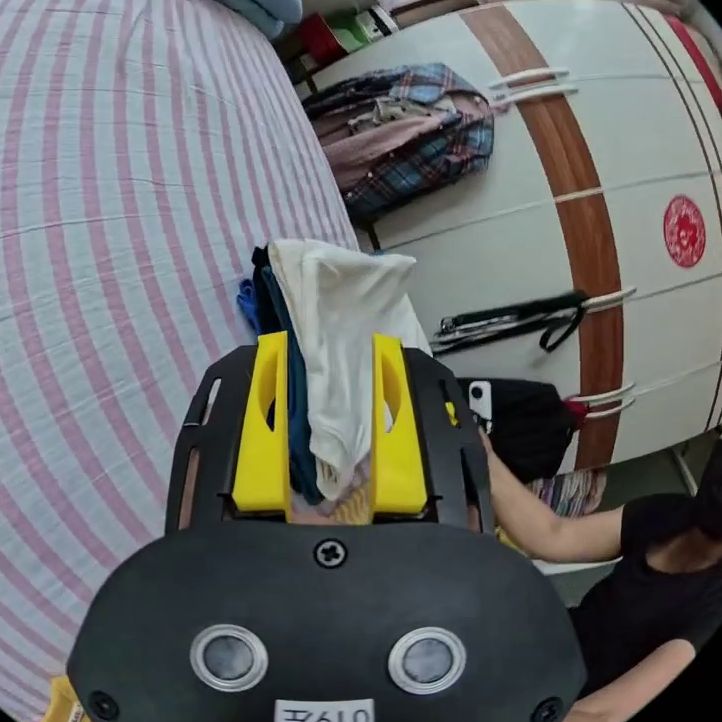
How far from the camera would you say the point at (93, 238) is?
The depth is 10.2 cm.
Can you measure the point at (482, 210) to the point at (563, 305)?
Estimated: 37.3 cm.
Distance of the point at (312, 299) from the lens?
It's roughly 18.3 cm from the lens.
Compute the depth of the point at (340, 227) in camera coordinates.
The depth is 37.3 cm.
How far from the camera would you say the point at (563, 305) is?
73.0 cm.
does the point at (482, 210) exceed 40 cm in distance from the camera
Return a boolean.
true
